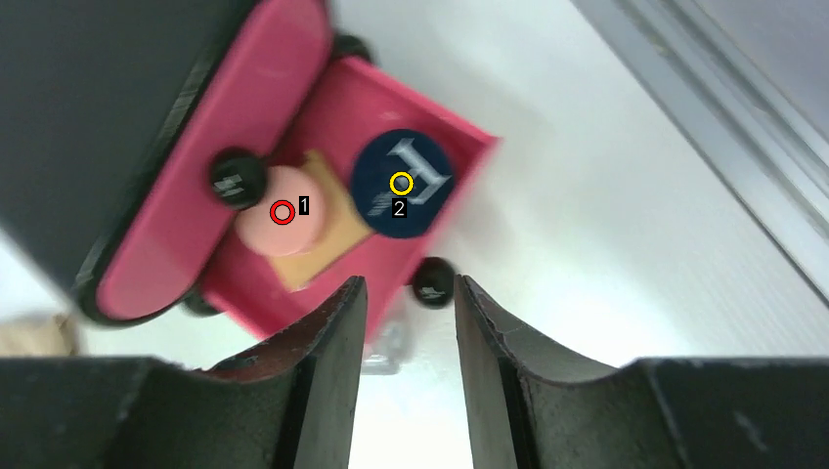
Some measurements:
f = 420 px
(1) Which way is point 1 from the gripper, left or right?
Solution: left
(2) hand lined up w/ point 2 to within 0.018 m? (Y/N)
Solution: N
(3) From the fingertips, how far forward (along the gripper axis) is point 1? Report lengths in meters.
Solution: roughly 0.09 m
